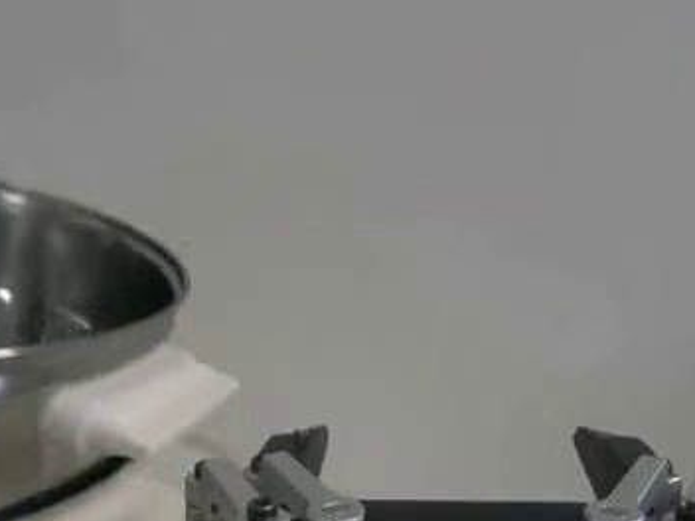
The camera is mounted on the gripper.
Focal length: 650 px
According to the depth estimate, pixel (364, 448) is 59 cm from the camera.
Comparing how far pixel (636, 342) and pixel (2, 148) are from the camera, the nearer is pixel (636, 342).
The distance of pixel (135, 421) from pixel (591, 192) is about 38 cm.
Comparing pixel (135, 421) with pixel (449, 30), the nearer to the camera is pixel (135, 421).
